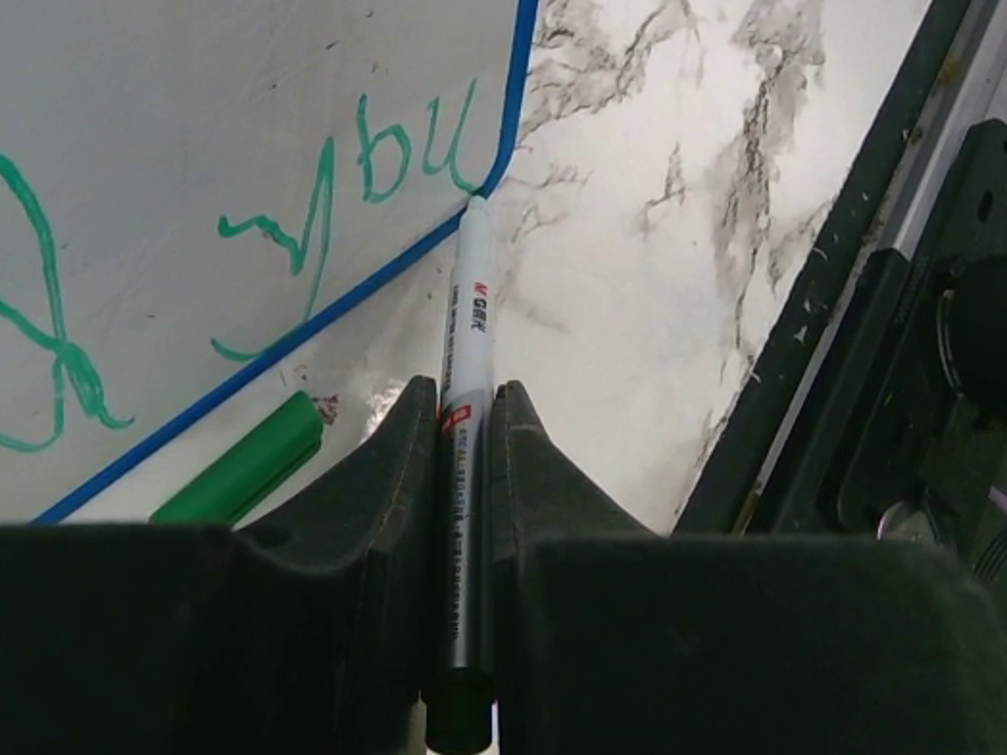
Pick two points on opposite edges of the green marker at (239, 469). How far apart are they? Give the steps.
True size ≈ 1.3 cm
Edge pixels: (225, 452), (262, 496)
Apparent size = sqrt((262 - 225)^2 + (496 - 452)^2) = 57 px
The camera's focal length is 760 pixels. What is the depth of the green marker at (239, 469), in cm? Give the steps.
Depth = focal length * true size / apparent size = 760 * 1.3 / 57 = 17.3 cm
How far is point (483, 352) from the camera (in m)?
0.144
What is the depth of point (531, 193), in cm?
22.1
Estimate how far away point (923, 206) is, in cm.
30.7
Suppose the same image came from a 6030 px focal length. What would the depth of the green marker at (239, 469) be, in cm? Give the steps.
Depth = focal length * true size / apparent size = 6030 * 1.3 / 57 = 137.5 cm
